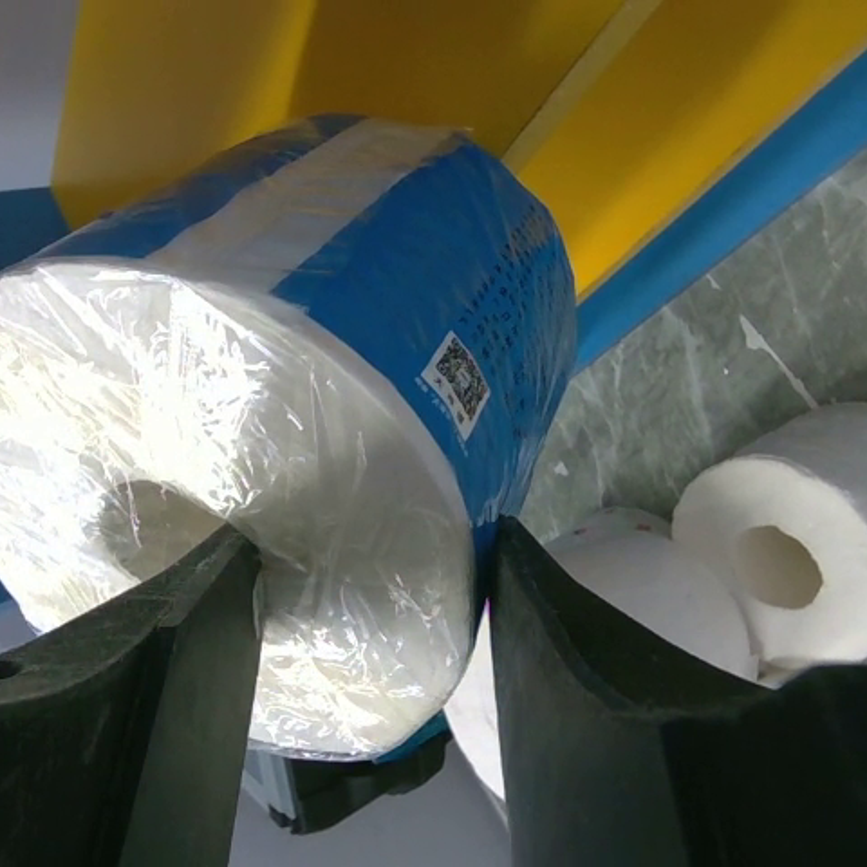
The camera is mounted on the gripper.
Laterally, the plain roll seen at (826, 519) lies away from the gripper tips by 18.1 centimeters right.
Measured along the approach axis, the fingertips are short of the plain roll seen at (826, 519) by 10.1 centimeters.
